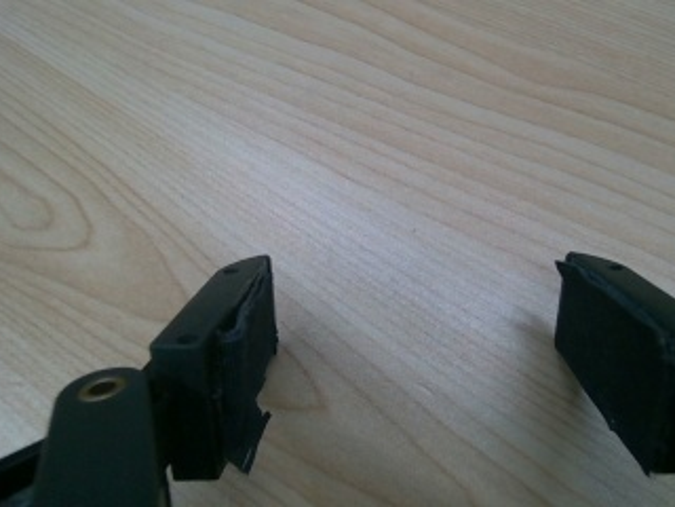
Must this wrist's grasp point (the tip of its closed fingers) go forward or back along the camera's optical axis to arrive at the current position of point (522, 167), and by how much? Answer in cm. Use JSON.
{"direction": "forward", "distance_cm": 1.8}

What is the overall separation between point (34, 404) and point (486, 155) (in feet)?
0.424

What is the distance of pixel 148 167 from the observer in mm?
139

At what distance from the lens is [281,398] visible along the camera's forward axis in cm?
10.2

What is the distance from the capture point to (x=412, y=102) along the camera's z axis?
0.478 ft

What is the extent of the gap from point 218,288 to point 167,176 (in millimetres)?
70

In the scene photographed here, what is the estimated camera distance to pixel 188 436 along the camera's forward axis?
0.221 feet

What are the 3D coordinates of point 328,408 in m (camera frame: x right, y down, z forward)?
(-0.002, 0.034, 0.100)

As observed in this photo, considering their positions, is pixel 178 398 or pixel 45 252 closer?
pixel 178 398

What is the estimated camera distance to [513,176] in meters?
0.128

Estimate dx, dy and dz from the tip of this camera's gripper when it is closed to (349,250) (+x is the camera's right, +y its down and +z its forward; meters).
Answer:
(-0.016, -0.009, 0.008)

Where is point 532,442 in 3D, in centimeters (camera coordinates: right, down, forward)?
(4.1, 4.0, 9.2)

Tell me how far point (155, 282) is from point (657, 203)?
0.136 metres

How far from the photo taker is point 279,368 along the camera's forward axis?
105mm

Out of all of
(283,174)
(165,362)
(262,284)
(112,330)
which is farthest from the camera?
(283,174)

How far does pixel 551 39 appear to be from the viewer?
15.8 cm

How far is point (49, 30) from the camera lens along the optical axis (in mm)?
177

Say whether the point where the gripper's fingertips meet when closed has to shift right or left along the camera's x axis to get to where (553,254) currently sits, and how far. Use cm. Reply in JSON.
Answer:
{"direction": "right", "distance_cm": 3.7}

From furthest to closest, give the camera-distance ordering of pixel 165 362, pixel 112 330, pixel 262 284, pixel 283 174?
pixel 283 174 > pixel 112 330 > pixel 262 284 > pixel 165 362

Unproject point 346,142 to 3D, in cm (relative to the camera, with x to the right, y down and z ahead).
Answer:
(0.3, -3.3, 13.9)

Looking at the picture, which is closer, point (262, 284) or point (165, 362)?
point (165, 362)

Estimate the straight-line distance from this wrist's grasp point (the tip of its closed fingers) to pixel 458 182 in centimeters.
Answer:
3.7

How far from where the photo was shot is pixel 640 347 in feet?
0.207

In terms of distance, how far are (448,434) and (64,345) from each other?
9.0 cm

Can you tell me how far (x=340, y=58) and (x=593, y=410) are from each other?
13.2 cm

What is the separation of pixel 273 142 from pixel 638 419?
0.115 meters

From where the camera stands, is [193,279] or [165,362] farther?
[193,279]
